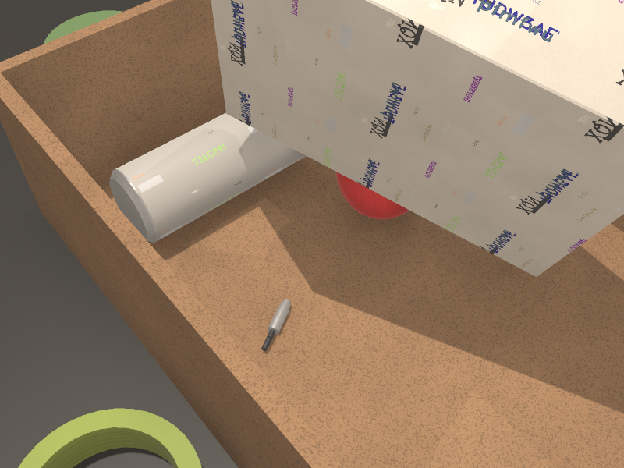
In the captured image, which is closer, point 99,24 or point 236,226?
point 99,24

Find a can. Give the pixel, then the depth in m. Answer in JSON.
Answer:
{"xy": [196, 175], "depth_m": 0.453}

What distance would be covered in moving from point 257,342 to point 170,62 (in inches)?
7.86

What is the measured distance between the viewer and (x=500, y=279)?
0.45 meters

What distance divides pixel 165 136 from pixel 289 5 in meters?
0.23

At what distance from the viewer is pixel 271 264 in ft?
1.51

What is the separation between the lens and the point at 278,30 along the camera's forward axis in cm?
32.9

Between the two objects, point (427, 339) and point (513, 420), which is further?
point (427, 339)

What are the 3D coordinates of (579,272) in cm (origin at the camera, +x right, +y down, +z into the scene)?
(17.0, 2.5, 45.4)

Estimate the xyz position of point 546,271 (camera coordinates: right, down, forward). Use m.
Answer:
(0.149, 0.024, 0.454)

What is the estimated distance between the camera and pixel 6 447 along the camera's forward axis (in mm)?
387

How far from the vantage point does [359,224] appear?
1.586ft

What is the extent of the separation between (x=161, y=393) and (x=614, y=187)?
26.2 cm

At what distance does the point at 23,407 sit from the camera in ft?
1.32

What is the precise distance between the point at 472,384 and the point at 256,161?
19.7 centimetres

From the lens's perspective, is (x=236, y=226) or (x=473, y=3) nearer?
(x=473, y=3)

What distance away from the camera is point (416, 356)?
1.364 feet

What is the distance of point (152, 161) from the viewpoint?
17.72 inches
